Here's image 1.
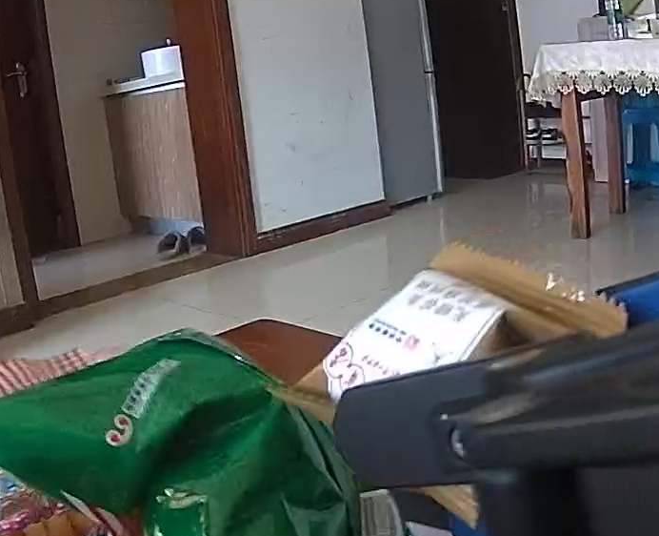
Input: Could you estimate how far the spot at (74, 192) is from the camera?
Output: About 3.51 m.
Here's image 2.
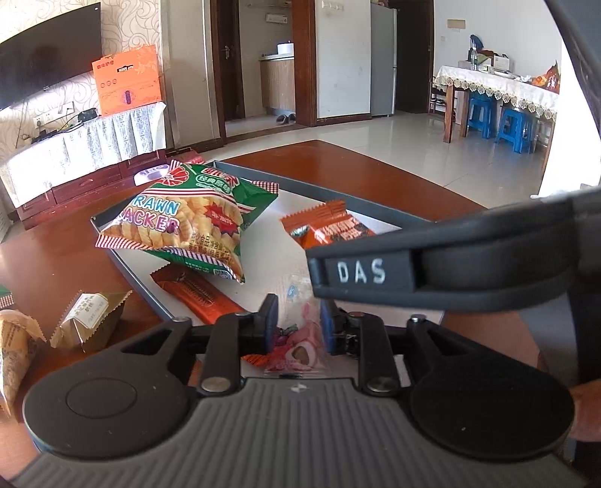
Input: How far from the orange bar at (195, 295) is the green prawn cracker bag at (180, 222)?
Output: About 0.05 m.
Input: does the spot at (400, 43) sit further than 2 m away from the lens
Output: Yep.
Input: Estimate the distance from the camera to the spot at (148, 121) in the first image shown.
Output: About 3.30 m.
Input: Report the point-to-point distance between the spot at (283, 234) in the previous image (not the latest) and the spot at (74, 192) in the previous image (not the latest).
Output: About 1.29 m.
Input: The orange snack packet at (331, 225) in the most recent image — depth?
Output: About 0.17 m.
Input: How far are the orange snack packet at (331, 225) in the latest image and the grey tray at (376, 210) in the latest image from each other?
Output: About 0.07 m.
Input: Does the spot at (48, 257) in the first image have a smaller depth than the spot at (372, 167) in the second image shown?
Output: Nope.
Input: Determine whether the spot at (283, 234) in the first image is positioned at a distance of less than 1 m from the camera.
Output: Nope.
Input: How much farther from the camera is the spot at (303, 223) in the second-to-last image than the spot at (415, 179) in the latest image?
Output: 2.64 m.
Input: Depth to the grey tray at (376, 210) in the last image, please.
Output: About 0.22 m.
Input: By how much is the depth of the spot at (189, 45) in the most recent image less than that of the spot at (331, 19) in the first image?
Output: 1.43 m.
